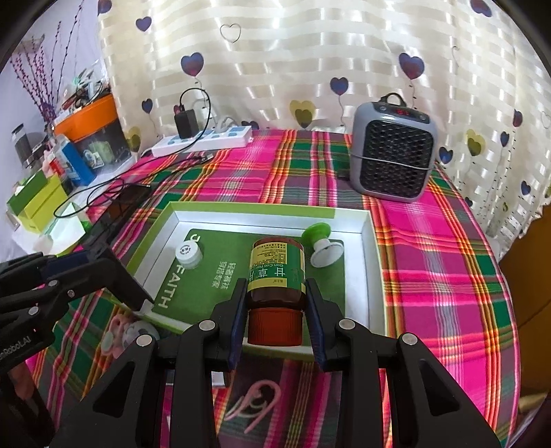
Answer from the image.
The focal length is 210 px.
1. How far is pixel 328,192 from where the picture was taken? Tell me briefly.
The camera is separated from pixel 328,192 by 287 millimeters.
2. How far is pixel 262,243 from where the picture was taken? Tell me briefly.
The camera is separated from pixel 262,243 by 114 millimeters.
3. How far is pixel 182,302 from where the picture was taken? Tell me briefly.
The camera is separated from pixel 182,302 by 186 millimeters.
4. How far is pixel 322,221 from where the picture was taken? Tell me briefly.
The camera is separated from pixel 322,221 by 226 millimeters.
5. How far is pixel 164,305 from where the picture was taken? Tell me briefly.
The camera is separated from pixel 164,305 by 184 millimeters.
